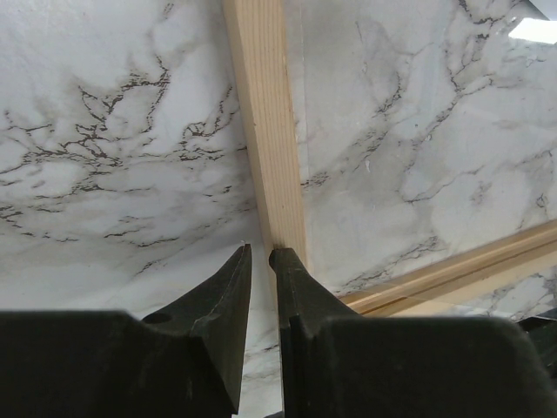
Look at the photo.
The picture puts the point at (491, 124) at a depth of 7.3 inches.
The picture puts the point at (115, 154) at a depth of 5.1 inches.
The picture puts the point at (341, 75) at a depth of 5.7 inches.
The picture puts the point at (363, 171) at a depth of 6.7 inches.
